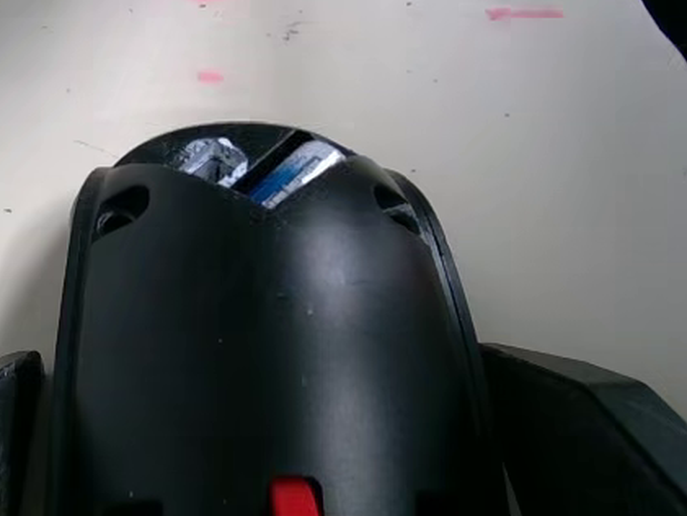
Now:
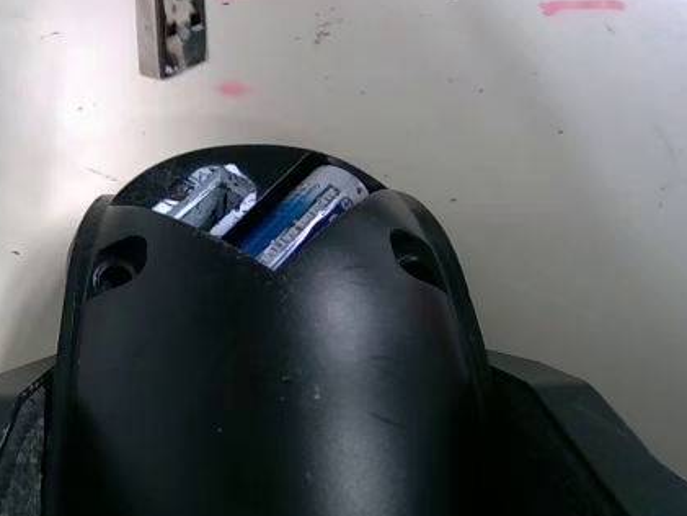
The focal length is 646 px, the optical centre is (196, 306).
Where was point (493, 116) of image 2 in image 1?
[450, 103]
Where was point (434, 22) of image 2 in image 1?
[394, 24]
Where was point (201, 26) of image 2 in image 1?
moved
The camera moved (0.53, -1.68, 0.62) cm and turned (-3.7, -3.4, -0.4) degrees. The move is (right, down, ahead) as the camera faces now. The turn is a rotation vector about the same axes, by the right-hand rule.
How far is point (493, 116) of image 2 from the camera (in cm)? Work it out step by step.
Match in image 1: (450, 103)
Lens distortion: small
With the camera's turn undone = (450, 103) rotated by (3.7, 3.4, 0.4) degrees = (504, 52)
Disparity in y = 52 - 116 = -64 px
Pixels from centre = 52 - 306 = -254 px
Depth = (focal length × move down - pixels from centre × move ahead) / disparity = (646 × (-1.68) - (-254) × 0.62) / (-64) = (-1085.28 - (-157.48)) / (-64) = -927.8 / (-64) = 14.5 cm
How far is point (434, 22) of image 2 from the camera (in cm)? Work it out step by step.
Match in image 1: (394, 24)
Lens distortion: small
With the camera's turn undone = (394, 24) rotated by (3.7, 3.4, 0.4) degrees = (446, -32)
Disparity in y = -32 - 22 = -54 px
Pixels from centre = -32 - 306 = -338 px
Depth = (focal length × move down - pixels from centre × move ahead) / disparity = (646 × (-1.68) - (-338) × 0.62) / (-54) = (-1085.28 - (-209.56)) / (-54) = -875.72 / (-54) = 16.2 cm
